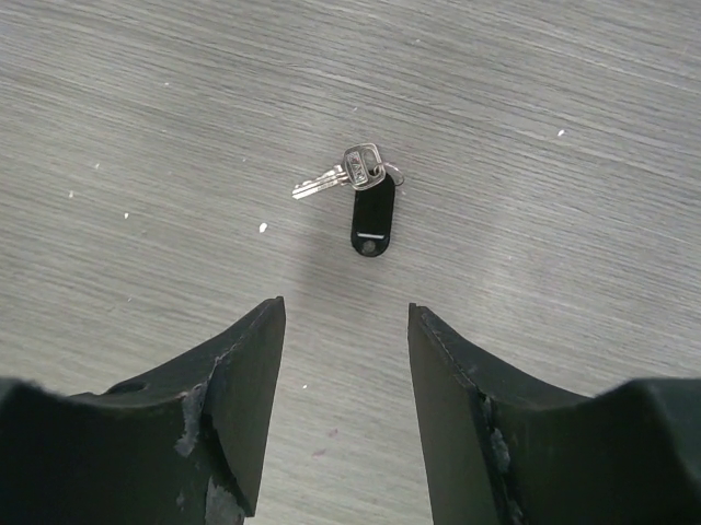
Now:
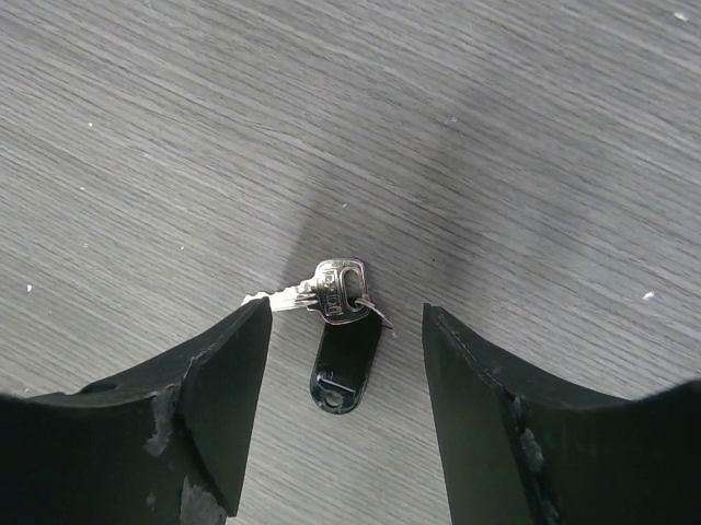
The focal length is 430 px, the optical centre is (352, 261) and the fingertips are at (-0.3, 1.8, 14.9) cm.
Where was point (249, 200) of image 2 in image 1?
[288, 117]
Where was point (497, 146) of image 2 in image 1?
[448, 53]
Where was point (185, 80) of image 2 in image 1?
[234, 42]
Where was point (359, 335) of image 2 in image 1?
[380, 194]
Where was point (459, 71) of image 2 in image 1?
[415, 10]
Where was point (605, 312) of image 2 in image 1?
[537, 149]
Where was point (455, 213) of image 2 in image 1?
[429, 101]
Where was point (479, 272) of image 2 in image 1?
[452, 138]
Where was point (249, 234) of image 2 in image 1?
[291, 141]
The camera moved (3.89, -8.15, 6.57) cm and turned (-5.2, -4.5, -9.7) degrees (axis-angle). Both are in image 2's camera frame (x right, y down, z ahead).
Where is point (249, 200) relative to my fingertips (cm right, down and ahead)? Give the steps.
Match in image 1: (288, 117)
Lens distortion: small
Corrected for the turn = (288, 117) rotated by (5.2, 4.5, 9.7) degrees = (350, 67)
Shift in y = 67 − 200 = -133 px
Pixels from centre = 67 − 261 = -194 px
Depth = (focal length × move down − pixels from centre × move ahead) ÷ shift = (430 × (-8.15) − (-194) × 6.57) ÷ (-133) = (-3504.5 − (-1274.58)) ÷ (-133) = -2229.92 ÷ (-133) = 16.8 cm
Right of the camera = (x − centre x) × depth ÷ focal length = (249 − 352) × 16.8 ÷ 430 = -4.0 cm
Down from the camera = (y − centre y) × depth ÷ focal length = (200 − 261) × 16.8 ÷ 430 = -2.4 cm
From the fingertips = (right, down, depth) − fingertips = (-4.0, -2.4, 16.8) − (-0.3, 1.8, 14.9) = (-3.7, -4.2, 1.9) cm
Between the fingers? no
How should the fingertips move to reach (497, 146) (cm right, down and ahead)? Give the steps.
Match in image 1: (448, 53)
Lens distortion: small
Corrected for the turn = (448, 53) rotated by (5.2, 4.5, 9.7) degrees = (530, 21)
Shift in y = 21 − 146 = -125 px
Pixels from centre = 21 − 261 = -240 px
Depth = (focal length × move down − pixels from centre × move ahead) ÷ shift = (430 × (-8.15) − (-240) × 6.57) ÷ (-125) = (-3504.5 − (-1576.8)) ÷ (-125) = -1927.7 ÷ (-125) = 15.4 cm
Right of the camera = (x − centre x) × depth ÷ focal length = (497 − 352) × 15.4 ÷ 430 = 5.2 cm
Down from the camera = (y − centre y) × depth ÷ focal length = (146 − 261) × 15.4 ÷ 430 = -4.1 cm
From the fingertips = (right, down, depth) − fingertips = (5.2, -4.1, 15.4) − (-0.3, 1.8, 14.9) = (5.5, -5.9, 0.5) cm
Between the fingers? no
